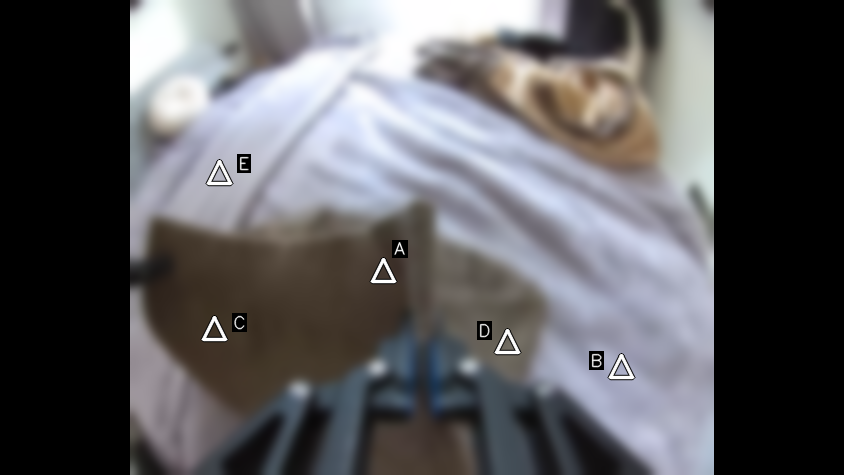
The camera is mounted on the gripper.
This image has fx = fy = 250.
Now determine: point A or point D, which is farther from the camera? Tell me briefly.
Point D is further away.
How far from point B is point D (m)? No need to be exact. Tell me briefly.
approx 0.15 metres
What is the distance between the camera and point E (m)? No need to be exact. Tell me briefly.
Approximately 0.47 metres.
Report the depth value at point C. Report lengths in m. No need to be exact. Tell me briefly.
Roughly 0.16 metres.
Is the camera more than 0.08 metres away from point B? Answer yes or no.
yes
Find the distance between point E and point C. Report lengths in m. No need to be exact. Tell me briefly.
approx 0.52 metres
